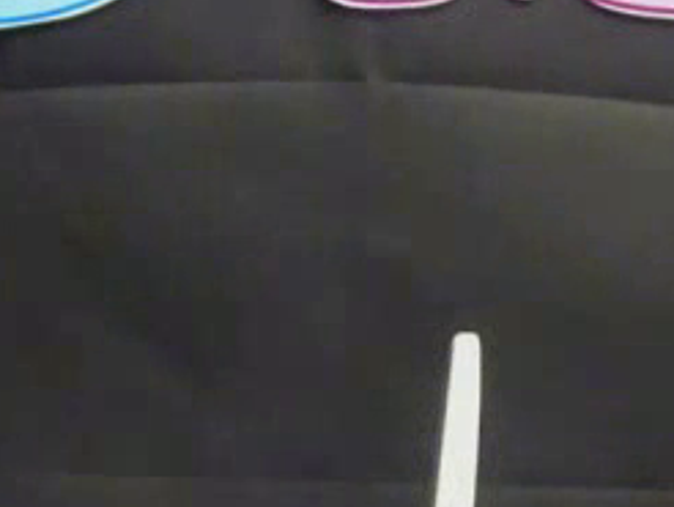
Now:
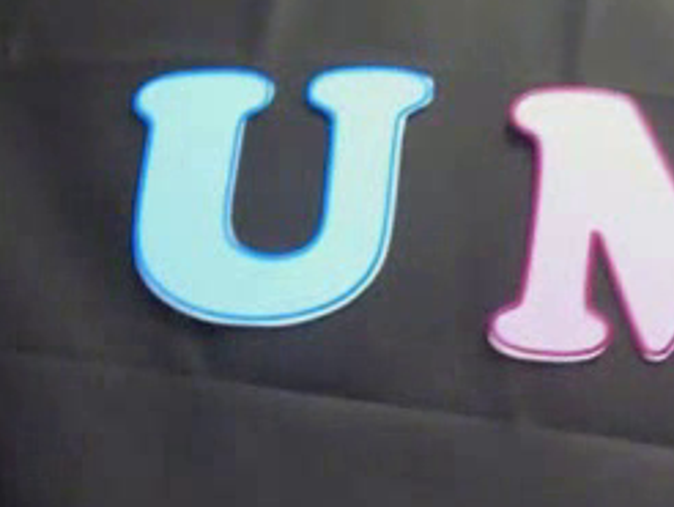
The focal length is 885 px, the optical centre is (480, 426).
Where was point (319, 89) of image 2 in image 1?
out of view
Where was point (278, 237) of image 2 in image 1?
out of view
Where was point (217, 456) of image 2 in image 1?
[17, 180]
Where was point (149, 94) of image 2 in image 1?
out of view
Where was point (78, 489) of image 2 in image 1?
out of view
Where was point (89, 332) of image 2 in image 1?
out of view
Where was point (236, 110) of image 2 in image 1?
out of view
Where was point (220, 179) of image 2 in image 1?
out of view
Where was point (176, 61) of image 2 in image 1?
out of view
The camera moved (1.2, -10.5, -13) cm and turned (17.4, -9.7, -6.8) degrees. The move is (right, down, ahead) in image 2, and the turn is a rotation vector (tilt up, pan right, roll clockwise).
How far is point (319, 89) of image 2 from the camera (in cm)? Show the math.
In image 1: out of view, so can't triangulate
Depth ≈ 88.9 cm
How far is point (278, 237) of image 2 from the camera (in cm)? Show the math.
In image 1: out of view, so can't triangulate
Depth ≈ 90.7 cm
